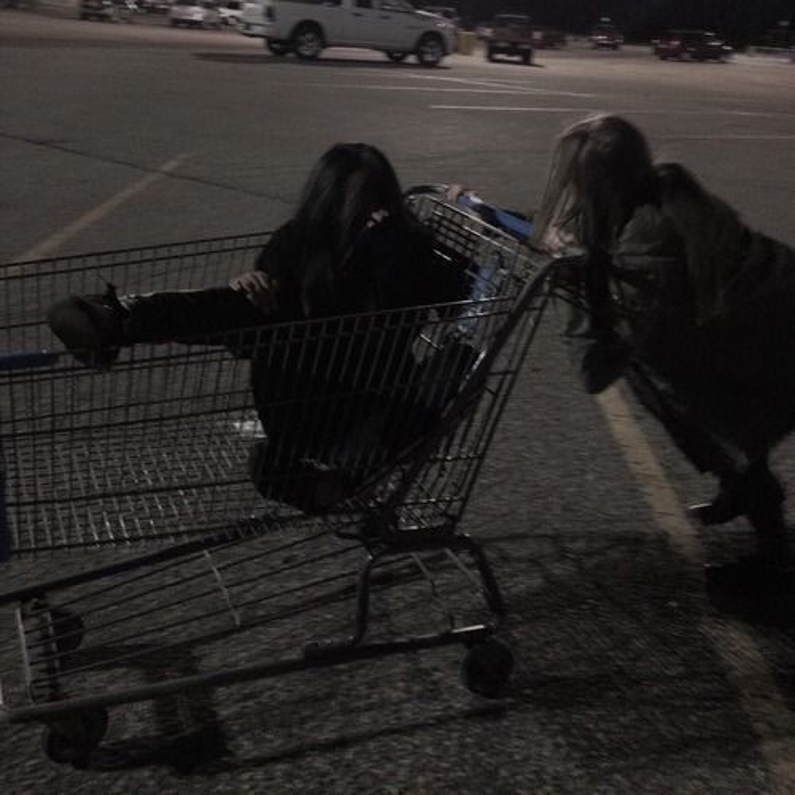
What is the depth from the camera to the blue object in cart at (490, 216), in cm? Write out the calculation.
Opposite edges: (458, 193), (532, 234)
Actual size parallel to the image plane: about 23.2 cm
Size in the image = sqrt((532 - 458)^2 + (234 - 193)^2) = 85 px
Focal length: about 1210 px
Depth = focal length * actual size / size in the image = 1210 * 23.2 / 85 = 330.3 cm
